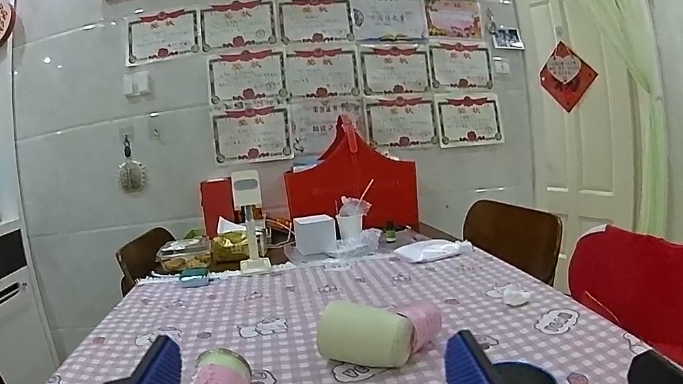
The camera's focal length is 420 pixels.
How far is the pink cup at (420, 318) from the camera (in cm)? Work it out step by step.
True size ≈ 5.6 cm
Opposite edges: (414, 302), (430, 342)
Size in pixels = √((430 − 414)² + (342 − 302)²) = 43 px
Depth = focal length × true size / size in pixels = 420 × 5.6 / 43 = 54.7 cm
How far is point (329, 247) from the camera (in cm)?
108.7
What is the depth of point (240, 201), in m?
0.964
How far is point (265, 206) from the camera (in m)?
1.490
